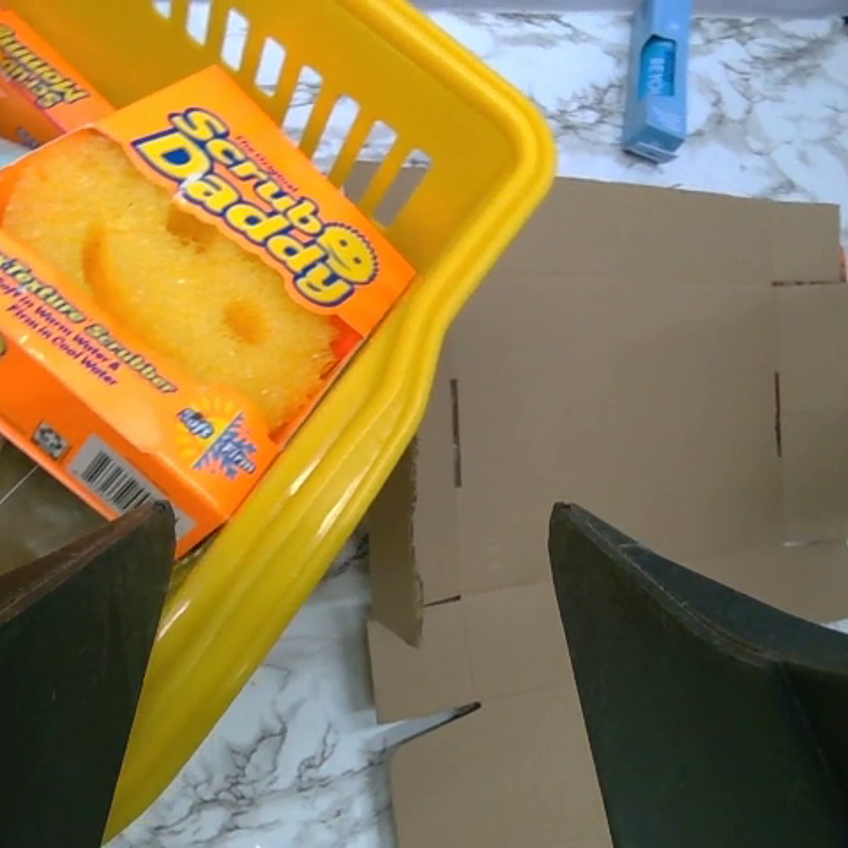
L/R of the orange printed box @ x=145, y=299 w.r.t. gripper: left
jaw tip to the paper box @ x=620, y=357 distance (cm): 32.5
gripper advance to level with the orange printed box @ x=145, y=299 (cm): 6.7
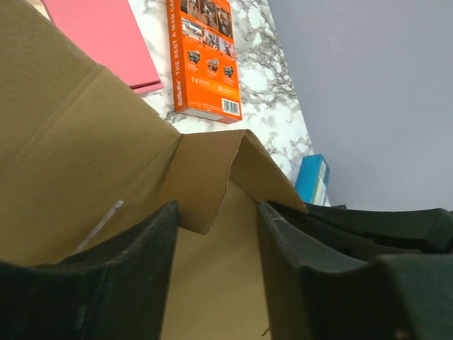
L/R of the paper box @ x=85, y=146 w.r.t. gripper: left
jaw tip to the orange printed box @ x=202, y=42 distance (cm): 26.1
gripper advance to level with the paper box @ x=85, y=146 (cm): 1.8
